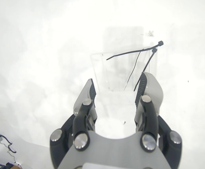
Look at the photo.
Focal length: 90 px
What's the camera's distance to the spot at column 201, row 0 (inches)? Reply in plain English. Along the camera's viewing axis, the spot at column 201, row 0 is 3.5 in out.
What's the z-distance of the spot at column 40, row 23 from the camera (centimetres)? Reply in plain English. The spot at column 40, row 23 is at a depth of 18.5 cm.
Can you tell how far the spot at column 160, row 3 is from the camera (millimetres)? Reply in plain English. The distance between the lens and the spot at column 160, row 3 is 106 mm.
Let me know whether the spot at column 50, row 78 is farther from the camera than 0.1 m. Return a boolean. True
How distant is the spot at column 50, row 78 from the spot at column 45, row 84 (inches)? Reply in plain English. The direct distance between the spot at column 45, row 84 and the spot at column 50, row 78 works out to 1.1 in.
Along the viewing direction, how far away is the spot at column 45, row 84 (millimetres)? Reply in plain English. The spot at column 45, row 84 lies at roughly 259 mm from the camera.
